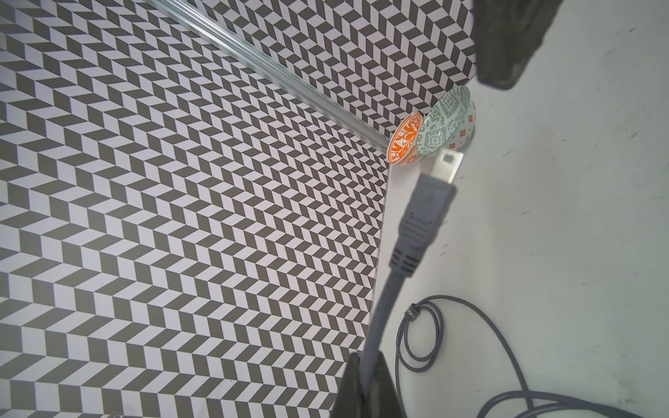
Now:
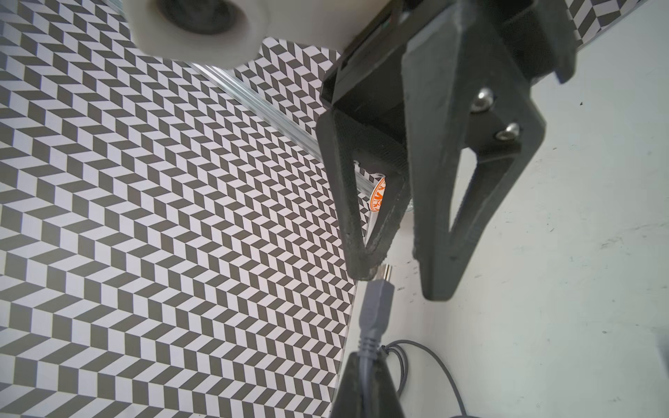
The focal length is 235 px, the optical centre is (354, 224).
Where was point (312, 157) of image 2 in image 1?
[320, 114]
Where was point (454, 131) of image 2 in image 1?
moved
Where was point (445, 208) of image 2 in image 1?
moved
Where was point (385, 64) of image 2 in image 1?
moved
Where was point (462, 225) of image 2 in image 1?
moved
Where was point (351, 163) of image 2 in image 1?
moved
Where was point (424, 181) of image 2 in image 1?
moved
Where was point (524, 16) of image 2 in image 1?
moved
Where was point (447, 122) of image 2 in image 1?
moved
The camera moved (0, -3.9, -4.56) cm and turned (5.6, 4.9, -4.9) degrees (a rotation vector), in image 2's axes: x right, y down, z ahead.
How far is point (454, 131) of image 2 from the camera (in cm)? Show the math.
In image 1: it moved, so can't triangulate
Estimated depth ≈ 6.8 cm
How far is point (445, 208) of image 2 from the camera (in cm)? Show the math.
In image 1: it moved, so can't triangulate
Estimated depth ≈ 7.7 cm
